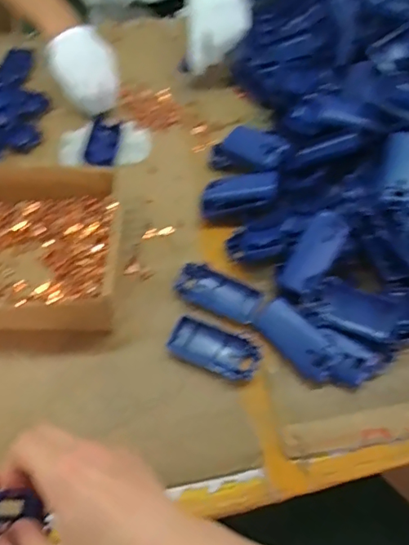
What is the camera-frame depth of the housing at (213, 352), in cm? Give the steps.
Edges: (171, 332), (257, 367)
Real span across the line of sight ≈ 9.8 cm
Apparent span = √((257 - 171)² + (367 - 332)²) = 93 px
Focal length ≈ 510 px
Distance = focal length · real span / apparent span = 510 · 9.8 / 93 = 53.7 cm
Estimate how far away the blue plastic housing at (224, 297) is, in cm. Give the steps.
Edges: (179, 274), (254, 312)
Real span across the line of sight ≈ 9.4 cm
Apparent span = √((254 - 179)² + (312 - 274)²) = 84 px
Distance = focal length · real span / apparent span = 510 · 9.4 / 84 = 57.1 cm
